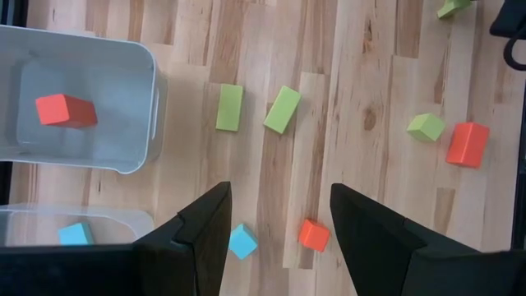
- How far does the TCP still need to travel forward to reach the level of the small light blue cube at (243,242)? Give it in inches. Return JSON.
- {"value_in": 7.1}
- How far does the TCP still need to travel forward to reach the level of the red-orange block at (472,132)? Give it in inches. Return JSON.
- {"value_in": 10.2}
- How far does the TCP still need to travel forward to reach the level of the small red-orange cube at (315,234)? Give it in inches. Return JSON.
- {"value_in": 7.6}
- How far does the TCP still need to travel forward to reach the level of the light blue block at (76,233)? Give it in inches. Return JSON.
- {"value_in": 6.7}
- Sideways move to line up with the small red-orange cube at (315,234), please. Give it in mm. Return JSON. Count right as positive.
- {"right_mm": 55}
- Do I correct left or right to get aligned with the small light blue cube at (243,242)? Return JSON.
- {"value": "left"}
